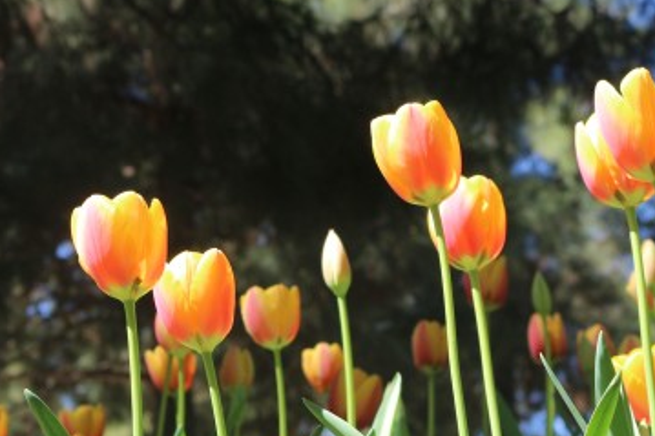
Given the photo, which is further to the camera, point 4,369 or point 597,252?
point 597,252

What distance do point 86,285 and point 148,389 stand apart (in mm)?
444

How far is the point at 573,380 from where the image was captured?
552 centimetres

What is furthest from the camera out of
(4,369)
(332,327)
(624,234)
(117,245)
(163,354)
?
(624,234)

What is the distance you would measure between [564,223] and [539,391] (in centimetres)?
174

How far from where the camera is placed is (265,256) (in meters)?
4.94

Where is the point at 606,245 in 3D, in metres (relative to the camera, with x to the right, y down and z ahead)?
(1.76, 0.17, 9.27)

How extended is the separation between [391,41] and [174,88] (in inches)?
28.9

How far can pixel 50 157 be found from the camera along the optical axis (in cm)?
449

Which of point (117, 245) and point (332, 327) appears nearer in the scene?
point (117, 245)

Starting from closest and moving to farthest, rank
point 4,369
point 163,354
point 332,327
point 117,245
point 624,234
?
point 117,245 → point 163,354 → point 332,327 → point 4,369 → point 624,234

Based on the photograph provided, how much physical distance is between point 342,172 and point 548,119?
122cm

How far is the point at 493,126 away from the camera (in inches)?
186

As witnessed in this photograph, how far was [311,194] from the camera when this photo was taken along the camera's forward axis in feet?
14.4

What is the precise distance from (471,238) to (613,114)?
0.15 m

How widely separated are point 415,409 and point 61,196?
4.45 feet

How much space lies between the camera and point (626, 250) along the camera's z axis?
8.77m

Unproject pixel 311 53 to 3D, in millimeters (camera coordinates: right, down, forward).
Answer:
(-52, -513, 4592)

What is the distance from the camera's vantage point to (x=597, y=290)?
6533 mm

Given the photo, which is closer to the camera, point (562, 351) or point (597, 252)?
point (562, 351)

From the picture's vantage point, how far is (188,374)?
2.19 metres

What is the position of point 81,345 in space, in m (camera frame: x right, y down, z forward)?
(-0.93, 0.48, 5.45)

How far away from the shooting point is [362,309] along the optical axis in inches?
182
